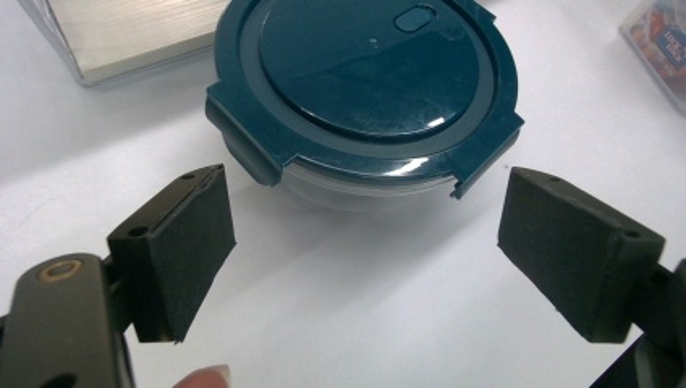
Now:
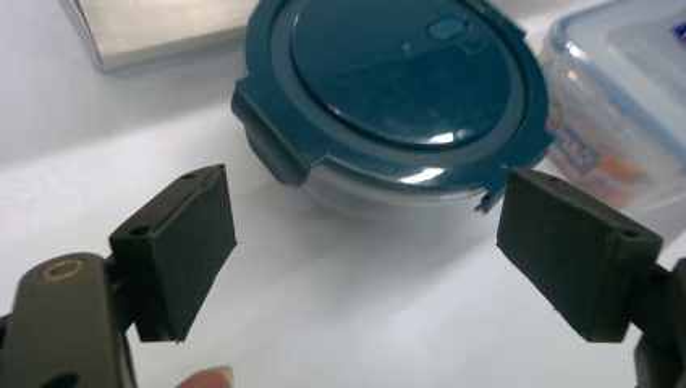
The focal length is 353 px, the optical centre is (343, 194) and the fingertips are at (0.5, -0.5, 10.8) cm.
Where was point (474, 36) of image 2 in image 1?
[442, 24]
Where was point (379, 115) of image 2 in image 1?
[347, 111]
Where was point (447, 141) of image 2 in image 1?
[416, 131]
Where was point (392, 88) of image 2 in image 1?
[360, 83]
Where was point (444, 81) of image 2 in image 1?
[412, 72]
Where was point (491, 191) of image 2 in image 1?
[462, 177]
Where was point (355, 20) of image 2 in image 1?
[322, 18]
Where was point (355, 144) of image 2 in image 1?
[325, 141]
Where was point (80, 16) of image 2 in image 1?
[57, 33]
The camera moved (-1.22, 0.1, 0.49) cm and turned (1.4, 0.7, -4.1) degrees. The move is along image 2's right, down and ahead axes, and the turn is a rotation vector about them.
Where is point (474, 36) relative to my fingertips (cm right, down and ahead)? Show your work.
Same point in image 1: (442, 24)
Lens distortion: small
Corrected for the turn = (442, 24) rotated by (-1.4, -0.7, 4.1) degrees = (448, 42)
Disparity in x = 448 - 474 = -26 px
Pixels from centre = 448 - 343 = 105 px
Depth = (focal length * move right - pixels from centre * move ahead) / disparity = (353 * (-1.22) - 105 * 0.49) / (-26) = (-430.66 - 51.45) / (-26) = -482.11 / (-26) = 18.5 cm
Right of the camera: about 7.0 cm
Down from the camera: about -8.4 cm
Offset = (right, down, depth) - fingertips = (7.0, -8.4, 18.5) - (0.5, -0.5, 10.8) = (6.5, -7.9, 7.7) cm
Between the fingers? no
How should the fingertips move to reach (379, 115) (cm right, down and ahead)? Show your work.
Same point in image 1: (347, 111)
Lens distortion: small
Corrected for the turn = (347, 111) rotated by (-1.4, -0.7, 4.1) degrees = (348, 120)
Disparity in x = 348 - 379 = -31 px
Pixels from centre = 348 - 343 = 5 px
Depth = (focal length * move right - pixels from centre * move ahead) / disparity = (353 * (-1.22) - 5 * 0.49) / (-31) = (-430.66 - 2.45) / (-31) = -433.11 / (-31) = 14.0 cm
Right of the camera = (x - centre x) * depth / focal length = (379 - 343) * 14.0 / 353 = 1.4 cm
Down from the camera = (y - centre y) * depth / focal length = (115 - 194) * 14.0 / 353 = -3.1 cm
Offset = (right, down, depth) - fingertips = (1.4, -3.1, 14.0) - (0.5, -0.5, 10.8) = (0.9, -2.6, 3.2) cm
Between the fingers? no
